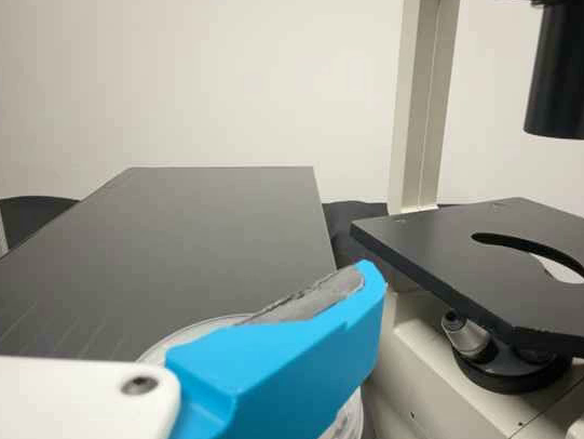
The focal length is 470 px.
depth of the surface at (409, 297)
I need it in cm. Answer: 38 cm
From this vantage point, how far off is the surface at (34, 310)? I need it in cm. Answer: 29 cm
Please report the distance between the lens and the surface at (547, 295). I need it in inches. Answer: 10 in
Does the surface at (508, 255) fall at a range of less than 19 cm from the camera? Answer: no
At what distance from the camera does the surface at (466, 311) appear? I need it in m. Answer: 0.25 m
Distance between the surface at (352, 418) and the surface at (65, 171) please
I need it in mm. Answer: 985 mm
